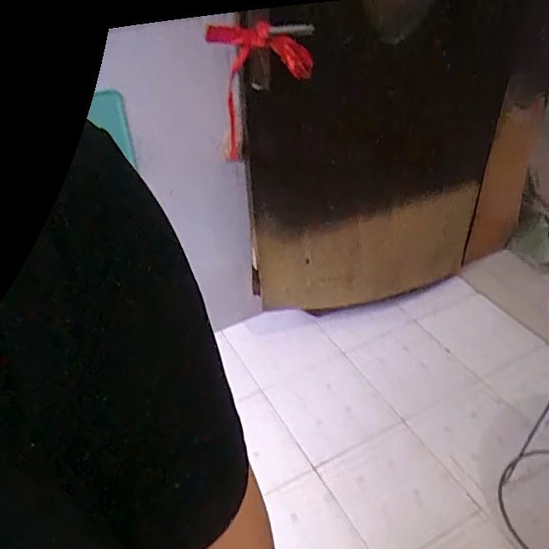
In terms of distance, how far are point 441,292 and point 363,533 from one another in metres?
0.923

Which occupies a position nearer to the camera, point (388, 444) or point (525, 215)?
point (388, 444)

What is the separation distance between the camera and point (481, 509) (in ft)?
4.474

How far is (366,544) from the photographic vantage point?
1312 mm

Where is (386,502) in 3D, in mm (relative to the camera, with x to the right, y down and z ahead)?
(294, 599, 1392)

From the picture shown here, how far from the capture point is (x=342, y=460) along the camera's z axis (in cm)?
146.6

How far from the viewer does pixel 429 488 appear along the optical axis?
140.8 cm

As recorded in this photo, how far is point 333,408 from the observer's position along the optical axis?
1609 mm

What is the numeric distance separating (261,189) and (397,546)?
3.246ft

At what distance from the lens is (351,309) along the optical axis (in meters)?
1.940

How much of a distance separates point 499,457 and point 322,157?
964mm

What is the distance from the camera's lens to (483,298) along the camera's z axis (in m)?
1.962

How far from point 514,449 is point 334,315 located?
0.711 metres

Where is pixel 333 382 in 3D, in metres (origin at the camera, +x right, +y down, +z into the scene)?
(0.187, 0.341, 1.666)

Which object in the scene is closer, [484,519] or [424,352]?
[484,519]

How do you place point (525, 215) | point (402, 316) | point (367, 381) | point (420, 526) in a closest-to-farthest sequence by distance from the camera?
1. point (420, 526)
2. point (367, 381)
3. point (402, 316)
4. point (525, 215)

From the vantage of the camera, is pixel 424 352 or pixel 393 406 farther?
pixel 424 352

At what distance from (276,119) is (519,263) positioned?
138.9 cm

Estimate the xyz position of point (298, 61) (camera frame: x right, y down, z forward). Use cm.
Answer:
(5.3, -47.3, 117.4)

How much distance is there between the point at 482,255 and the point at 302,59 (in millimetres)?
1494

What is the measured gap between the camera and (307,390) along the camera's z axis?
1.677 meters

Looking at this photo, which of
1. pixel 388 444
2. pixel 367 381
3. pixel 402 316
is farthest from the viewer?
pixel 402 316

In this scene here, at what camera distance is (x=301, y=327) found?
180.9 centimetres
